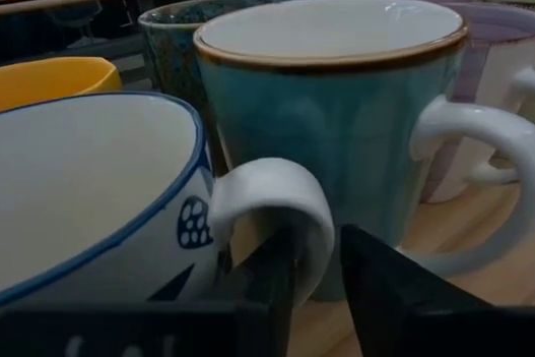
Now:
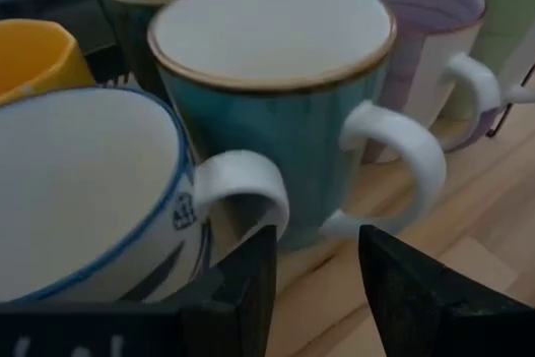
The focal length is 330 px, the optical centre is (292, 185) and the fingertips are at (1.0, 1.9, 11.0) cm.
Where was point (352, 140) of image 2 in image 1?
[423, 145]
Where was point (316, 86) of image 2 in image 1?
[387, 63]
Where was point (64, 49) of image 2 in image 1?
[104, 77]
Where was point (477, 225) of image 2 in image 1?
out of view
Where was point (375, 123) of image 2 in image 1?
[454, 117]
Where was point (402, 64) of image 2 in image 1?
[464, 78]
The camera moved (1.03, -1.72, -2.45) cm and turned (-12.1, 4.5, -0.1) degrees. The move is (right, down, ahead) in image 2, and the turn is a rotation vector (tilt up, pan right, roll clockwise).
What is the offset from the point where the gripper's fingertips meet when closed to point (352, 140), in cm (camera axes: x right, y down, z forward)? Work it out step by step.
In image 1: (423, 145)
Lens distortion: small
With the camera's turn undone = (423, 145) rotated by (12.1, -4.5, 0.1) degrees = (399, 74)
Parallax in y = 74 − 140 = -66 px
Pixels from centre = 74 − 185 = -111 px
Depth = (focal length × move down − pixels from centre × move ahead) ÷ parallax = (330 × (-1.72) − (-111) × (-2.45)) ÷ (-66) = (-567.6 − 271.95) ÷ (-66) = -839.55 ÷ (-66) = 12.7 cm
Right of the camera = (x − centre x) × depth ÷ focal length = (352 − 292) × 12.7 ÷ 330 = 2.3 cm
Down from the camera = (y − centre y) × depth ÷ focal length = (140 − 185) × 12.7 ÷ 330 = -1.7 cm
Offset = (right, down, depth) − fingertips = (2.3, -1.7, 12.7) − (1.0, 1.9, 11.0) = (1.3, -3.6, 1.7) cm
Would the fingertips close on that exact spot? no
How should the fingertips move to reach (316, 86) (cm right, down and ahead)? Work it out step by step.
In image 1: (387, 63)
Lens distortion: small
With the camera's turn undone = (387, 63) rotated by (12.1, -4.5, 0.1) degrees = (368, -21)
Parallax in y = -21 − 86 = -107 px
Pixels from centre = -21 − 185 = -206 px
Depth = (focal length × move down − pixels from centre × move ahead) ÷ parallax = (330 × (-1.72) − (-206) × (-2.45)) ÷ (-107) = (-567.6 − 504.7) ÷ (-107) = -1072.3 ÷ (-107) = 10.0 cm
Right of the camera = (x − centre x) × depth ÷ focal length = (316 − 292) × 10.0 ÷ 330 = 0.7 cm
Down from the camera = (y − centre y) × depth ÷ focal length = (86 − 185) × 10.0 ÷ 330 = -3.0 cm
Offset = (right, down, depth) − fingertips = (0.7, -3.0, 10.0) − (1.0, 1.9, 11.0) = (-0.3, -4.9, -1.0) cm
Would the fingertips close on that exact spot? no
